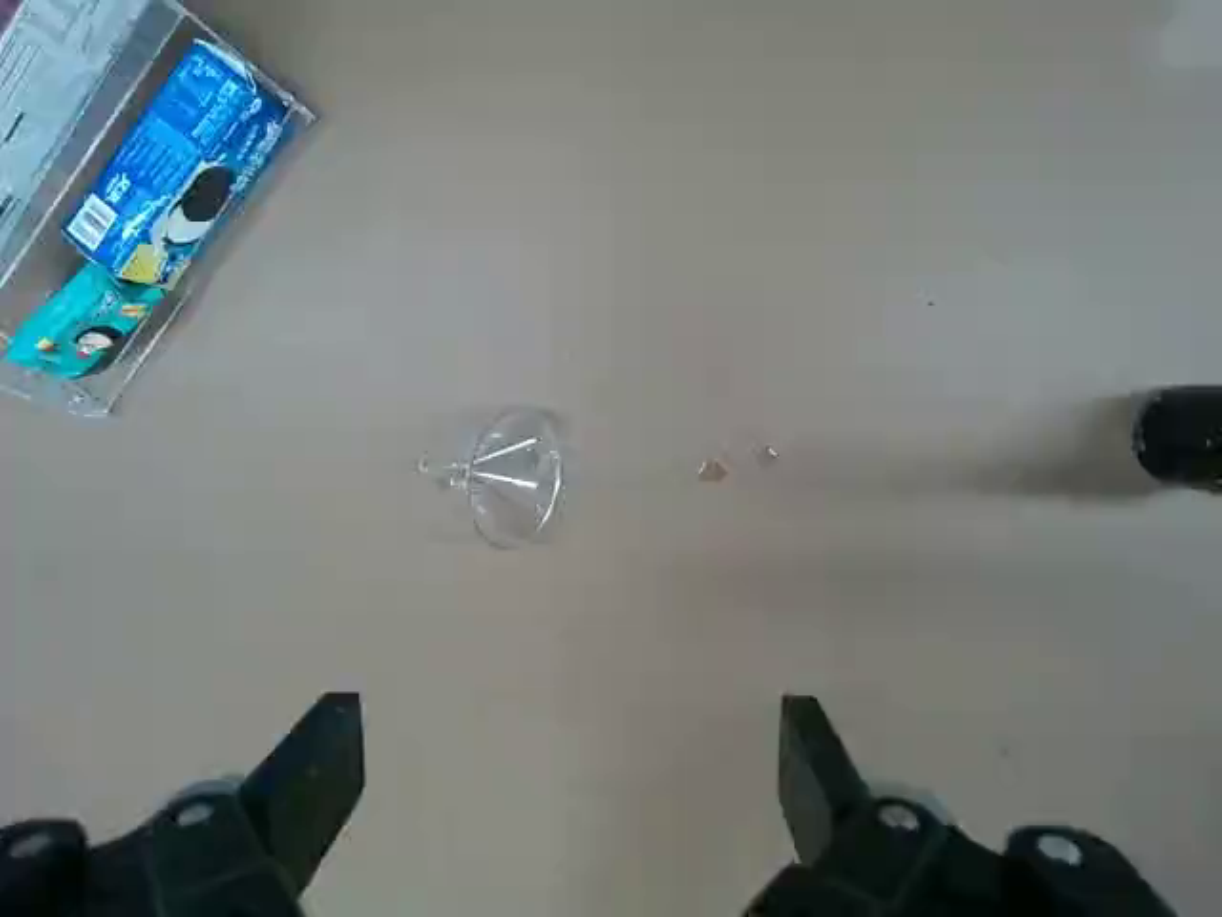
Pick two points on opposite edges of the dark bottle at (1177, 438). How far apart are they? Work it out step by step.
Actual span ≈ 7.8 cm
Edge pixels: (1177, 388), (1177, 484)
Span in pixels = 484 − 388 = 96 px
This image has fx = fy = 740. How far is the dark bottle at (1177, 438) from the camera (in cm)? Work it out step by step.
Distance from the camera = focal length × actual span / span in pixels = 740 × 7.8 / 96 = 60.1 cm
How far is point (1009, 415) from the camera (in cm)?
62.3
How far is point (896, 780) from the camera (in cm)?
66.0
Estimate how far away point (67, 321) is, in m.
0.558
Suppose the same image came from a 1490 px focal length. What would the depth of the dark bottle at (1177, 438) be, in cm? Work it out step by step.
Distance from the camera = focal length × actual span / span in pixels = 1490 × 7.8 / 96 = 121.1 cm
